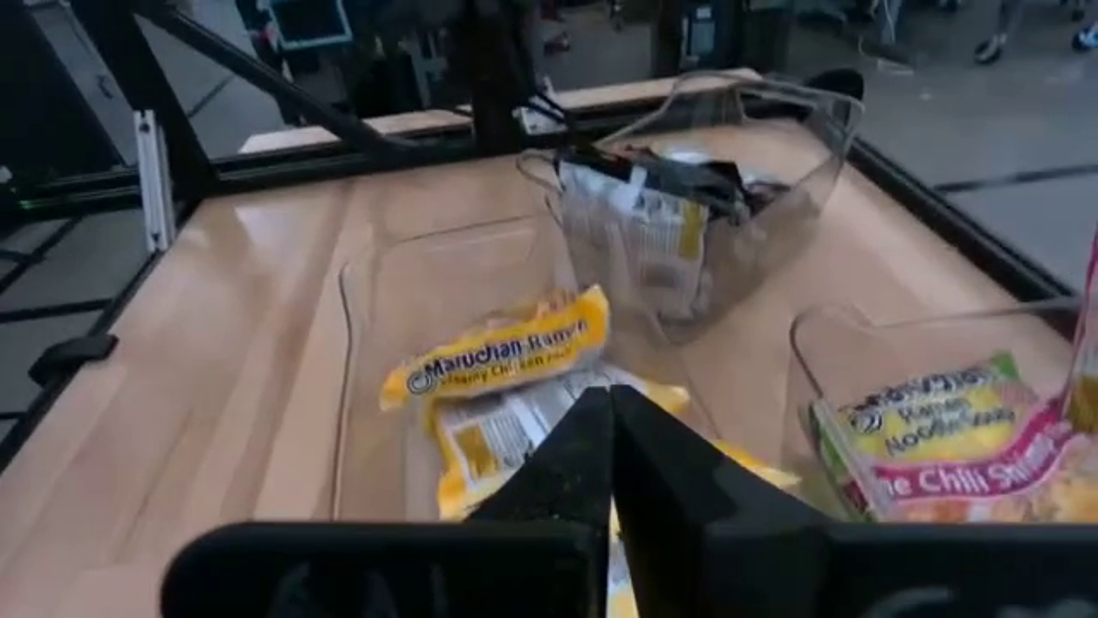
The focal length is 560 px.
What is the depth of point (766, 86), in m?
0.70
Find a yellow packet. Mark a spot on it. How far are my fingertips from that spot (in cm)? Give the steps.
Where the fingertips would meet: at (604, 407), depth ≈ 10.9 cm
Yellow packet: at (501, 357), depth ≈ 28.4 cm
Ahead = object depth - fingertip depth = 28.4 - 10.9 = 17.5 cm
Right of the fingertips ≈ -3.6 cm
Down from the fingertips ≈ 0.4 cm
Straight-line distance = √(ahead² + right² + down²) = √(17.5² + (-3.6)² + 0.4²) = 17.9 cm
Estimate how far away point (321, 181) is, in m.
0.66
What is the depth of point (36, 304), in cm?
204.2
